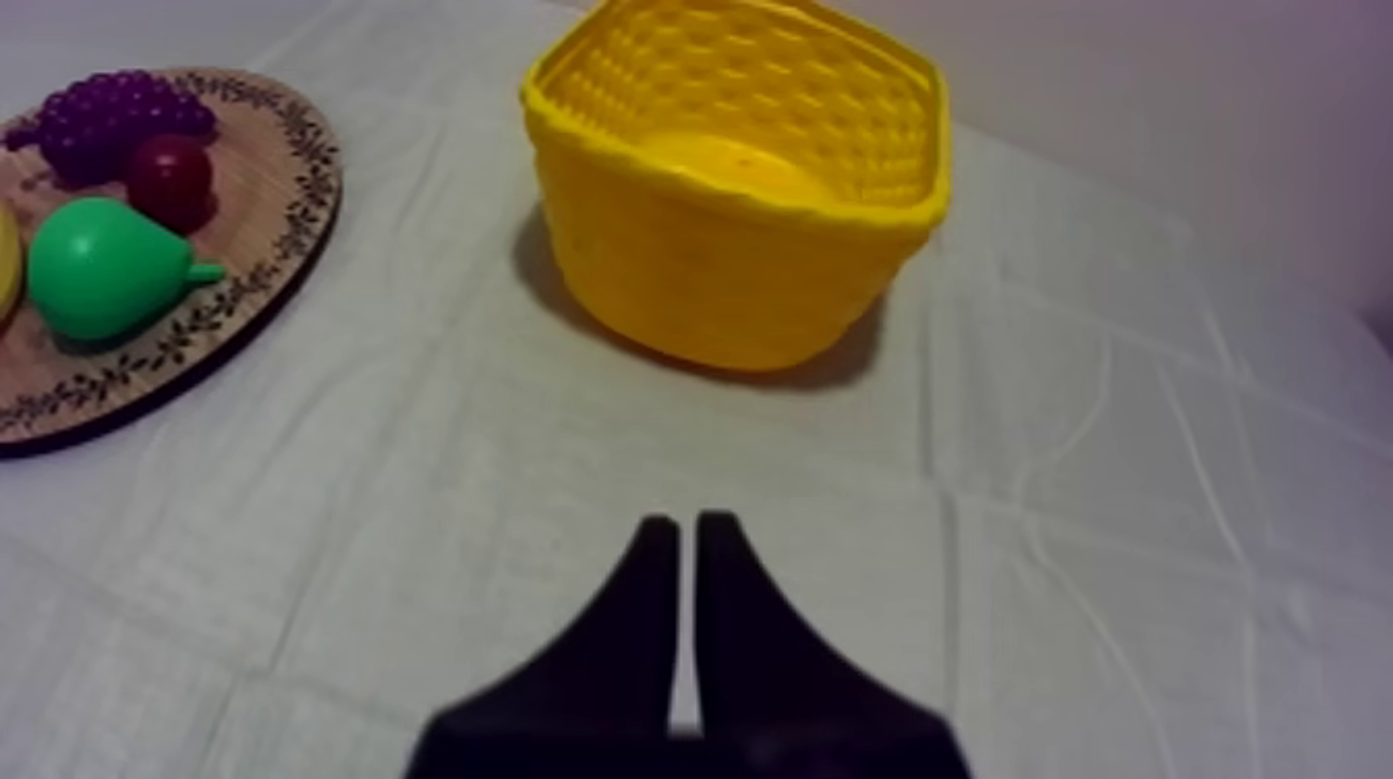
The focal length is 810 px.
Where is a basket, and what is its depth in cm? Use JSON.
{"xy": [736, 117], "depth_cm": 46.8}
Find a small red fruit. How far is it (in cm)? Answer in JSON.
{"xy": [171, 166], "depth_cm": 31.2}
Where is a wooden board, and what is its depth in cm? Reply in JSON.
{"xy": [69, 392], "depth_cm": 25.4}
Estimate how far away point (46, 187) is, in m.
0.33
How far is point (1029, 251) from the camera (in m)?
0.50
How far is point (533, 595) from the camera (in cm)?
27.0
